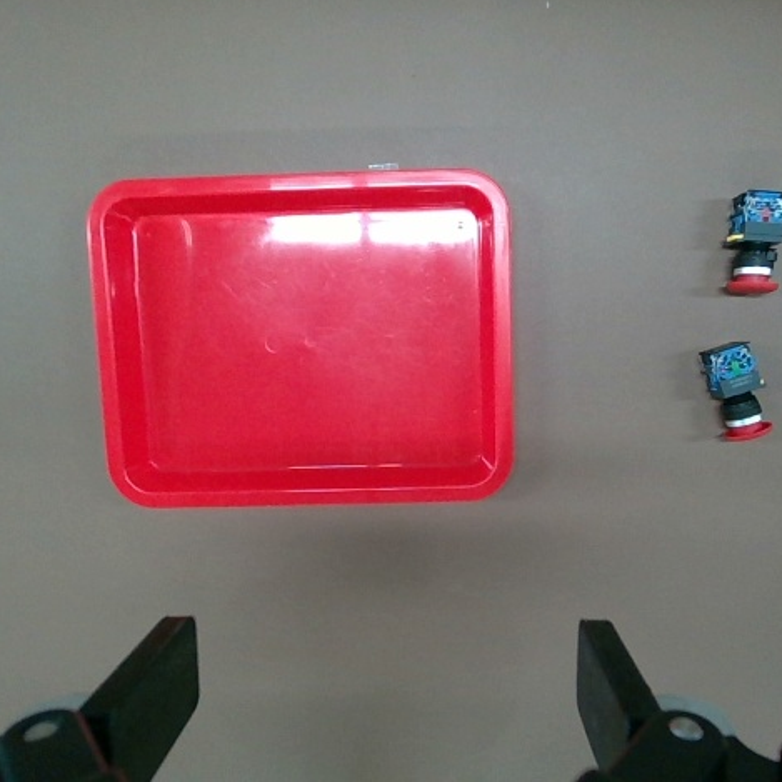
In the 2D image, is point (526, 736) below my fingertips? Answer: Yes.
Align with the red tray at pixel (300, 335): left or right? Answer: Left.
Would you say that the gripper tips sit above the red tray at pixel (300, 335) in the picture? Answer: No.
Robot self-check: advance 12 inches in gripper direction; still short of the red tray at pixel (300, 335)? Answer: Yes.
